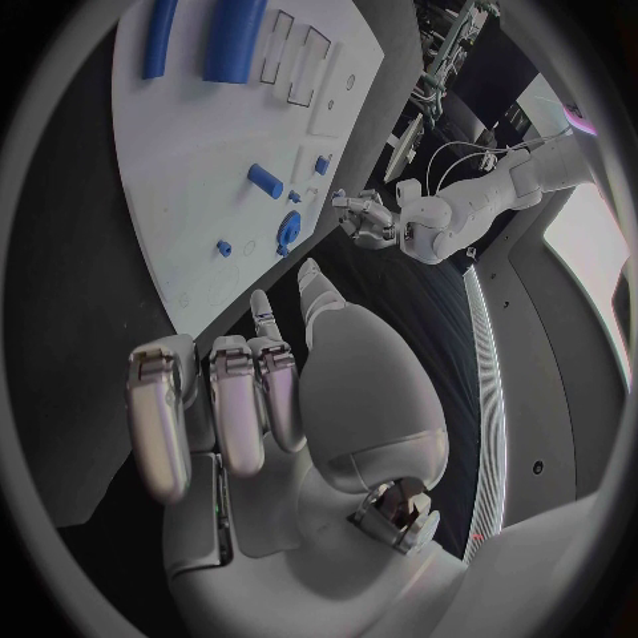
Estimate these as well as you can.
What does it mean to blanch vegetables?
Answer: Boil briefly, then chill in ice water.
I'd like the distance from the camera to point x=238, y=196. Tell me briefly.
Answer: Roughly 7 inches.
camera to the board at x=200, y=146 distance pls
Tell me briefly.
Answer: 4 inches from the camera.
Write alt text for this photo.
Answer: A fisheye view of a robotic hand near a white board holding blue parts, with another robotic arm reaching in.
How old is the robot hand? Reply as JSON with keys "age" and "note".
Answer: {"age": null, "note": "The photo can't show how old the robot hand is."}
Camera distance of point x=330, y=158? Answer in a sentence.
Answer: I'd say 11 inches.
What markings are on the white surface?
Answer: It has thin dark outlines of shapes, including long rectangles and faint circles.
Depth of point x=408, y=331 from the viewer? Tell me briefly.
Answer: Around 43 inches.
